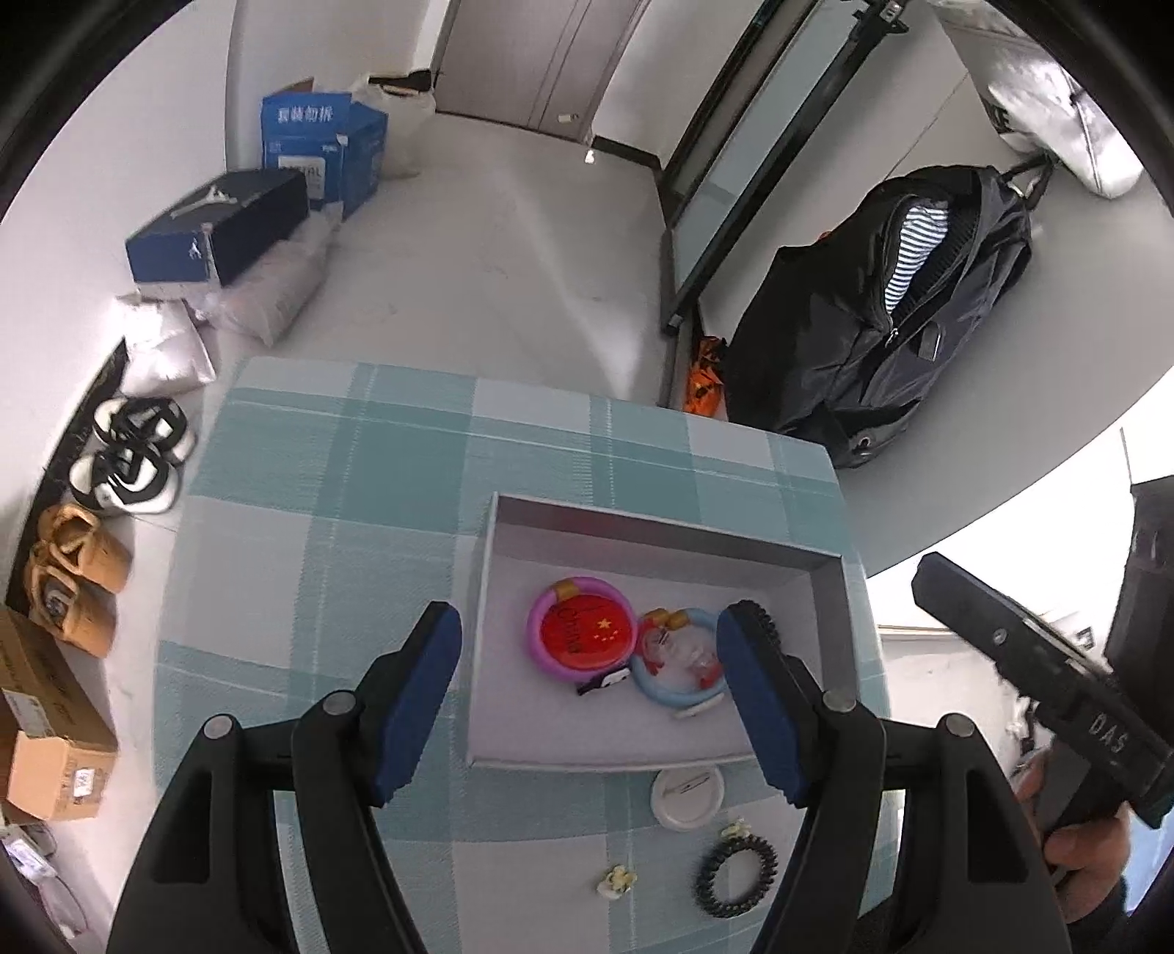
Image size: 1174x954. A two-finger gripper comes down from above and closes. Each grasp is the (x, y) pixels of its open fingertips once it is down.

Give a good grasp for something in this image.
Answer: [[628, 790], [633, 734]]

